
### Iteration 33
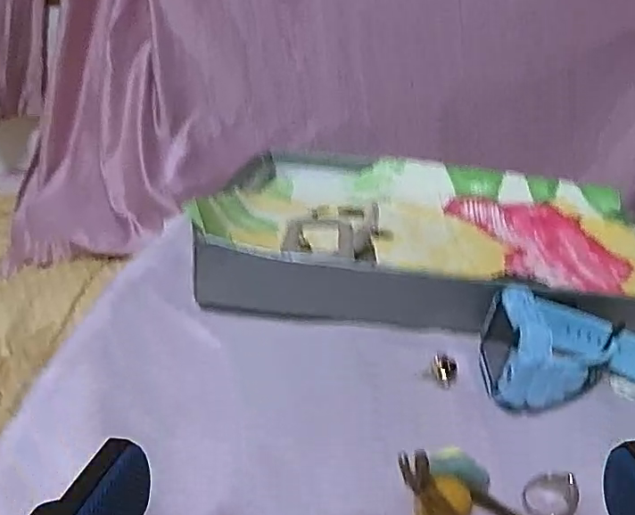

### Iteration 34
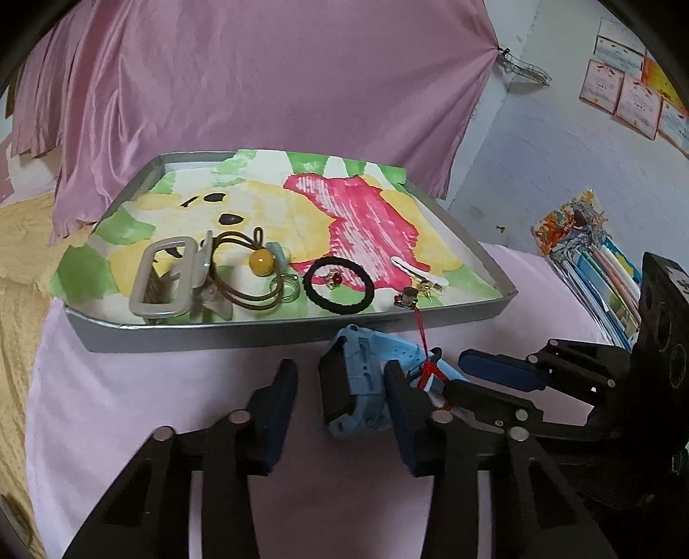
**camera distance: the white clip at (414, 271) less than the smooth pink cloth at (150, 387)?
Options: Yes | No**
No

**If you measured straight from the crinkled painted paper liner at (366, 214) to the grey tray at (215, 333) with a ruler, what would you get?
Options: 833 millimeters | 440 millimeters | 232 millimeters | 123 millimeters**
232 millimeters

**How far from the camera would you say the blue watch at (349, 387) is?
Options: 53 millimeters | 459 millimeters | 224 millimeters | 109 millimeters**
109 millimeters

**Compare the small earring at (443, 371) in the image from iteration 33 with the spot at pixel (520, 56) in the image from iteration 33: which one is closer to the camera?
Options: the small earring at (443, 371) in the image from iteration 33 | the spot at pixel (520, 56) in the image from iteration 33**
the small earring at (443, 371) in the image from iteration 33

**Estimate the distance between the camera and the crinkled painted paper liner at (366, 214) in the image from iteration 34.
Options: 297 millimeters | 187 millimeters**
297 millimeters

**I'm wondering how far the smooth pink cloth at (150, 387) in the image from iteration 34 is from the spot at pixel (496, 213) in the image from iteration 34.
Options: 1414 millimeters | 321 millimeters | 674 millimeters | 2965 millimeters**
1414 millimeters

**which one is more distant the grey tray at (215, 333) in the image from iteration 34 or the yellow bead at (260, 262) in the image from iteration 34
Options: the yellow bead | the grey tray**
the yellow bead

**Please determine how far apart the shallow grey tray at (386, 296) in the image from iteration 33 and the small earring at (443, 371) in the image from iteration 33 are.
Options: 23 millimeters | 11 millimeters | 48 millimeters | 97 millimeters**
48 millimeters

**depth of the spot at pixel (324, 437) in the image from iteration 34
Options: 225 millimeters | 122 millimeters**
122 millimeters

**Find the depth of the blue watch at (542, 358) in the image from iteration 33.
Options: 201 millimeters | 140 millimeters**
201 millimeters

